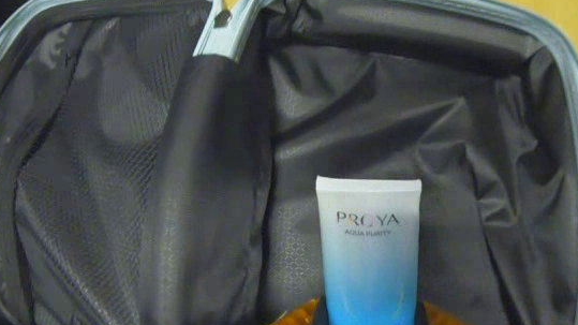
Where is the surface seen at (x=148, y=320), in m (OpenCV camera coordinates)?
(-0.069, 0.078, 0.134)

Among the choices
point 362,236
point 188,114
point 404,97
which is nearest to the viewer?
point 362,236

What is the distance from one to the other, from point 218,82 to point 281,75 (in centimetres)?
6.3

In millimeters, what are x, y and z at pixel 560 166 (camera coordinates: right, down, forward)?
(166, 2, 164)

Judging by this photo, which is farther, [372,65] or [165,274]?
[372,65]

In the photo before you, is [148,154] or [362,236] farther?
[148,154]

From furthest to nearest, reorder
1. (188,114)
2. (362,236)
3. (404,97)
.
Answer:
1. (404,97)
2. (188,114)
3. (362,236)

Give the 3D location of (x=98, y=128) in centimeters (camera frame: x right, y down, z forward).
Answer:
(-12.7, -2.5, 20.0)

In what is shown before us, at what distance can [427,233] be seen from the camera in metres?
0.199

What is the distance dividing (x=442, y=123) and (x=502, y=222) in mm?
89

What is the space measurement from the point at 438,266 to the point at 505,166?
3.69 inches

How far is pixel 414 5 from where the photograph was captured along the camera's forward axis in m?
0.185

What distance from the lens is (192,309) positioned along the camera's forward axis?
0.140 metres

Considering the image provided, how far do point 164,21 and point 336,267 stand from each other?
0.688 ft

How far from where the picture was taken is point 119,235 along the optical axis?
0.183 metres

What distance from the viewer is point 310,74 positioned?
0.221m

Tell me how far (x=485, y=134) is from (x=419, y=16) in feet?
0.344

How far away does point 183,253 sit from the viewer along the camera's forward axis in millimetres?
143

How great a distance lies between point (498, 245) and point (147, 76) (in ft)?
0.857

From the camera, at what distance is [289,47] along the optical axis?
22.2 cm

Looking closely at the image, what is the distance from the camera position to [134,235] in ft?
0.596

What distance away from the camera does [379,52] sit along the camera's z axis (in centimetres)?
22.1

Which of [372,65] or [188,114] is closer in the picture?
[188,114]
